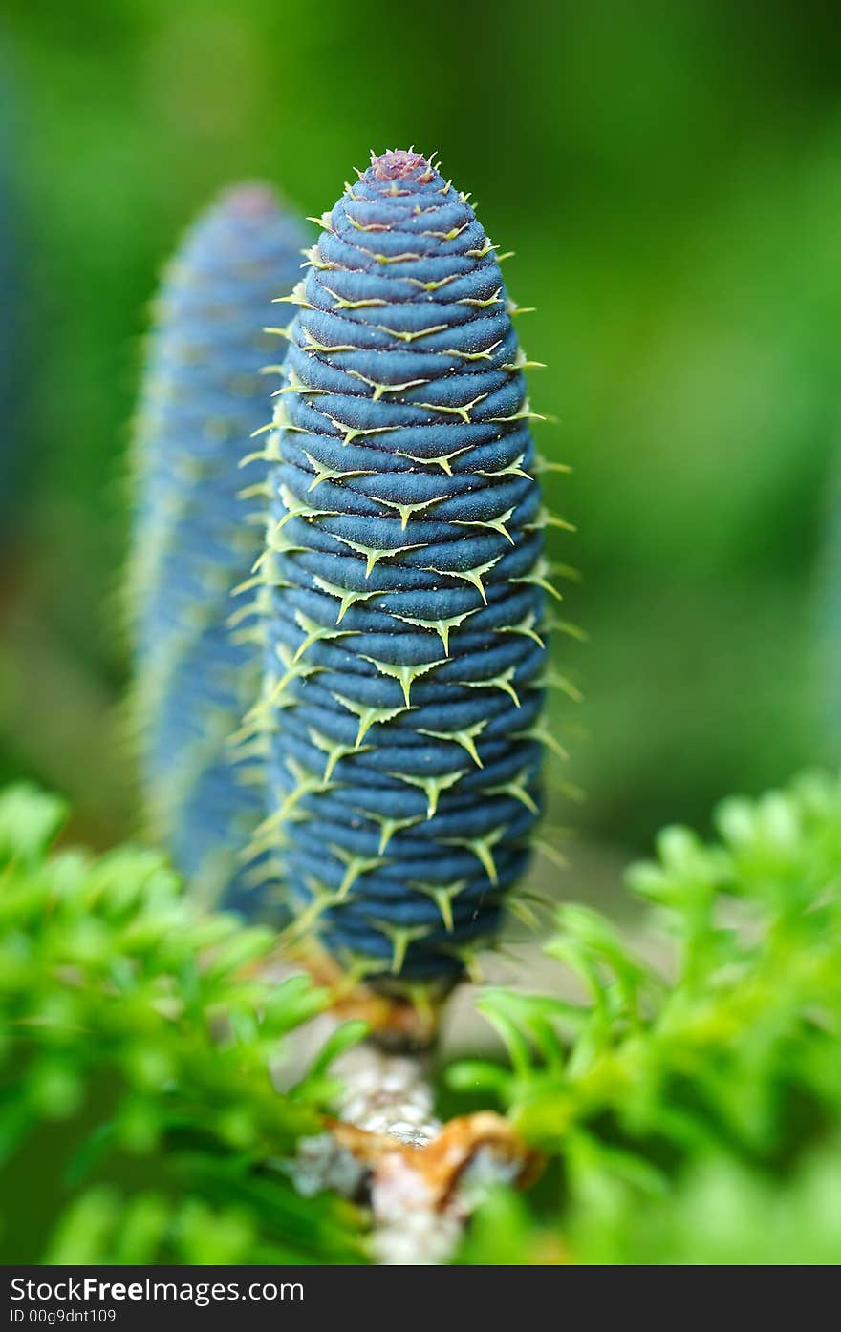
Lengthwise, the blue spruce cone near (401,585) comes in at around 6.4 centimeters.
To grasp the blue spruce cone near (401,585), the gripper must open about 2.2 centimeters.
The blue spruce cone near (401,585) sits 15.8 centimeters from the camera.
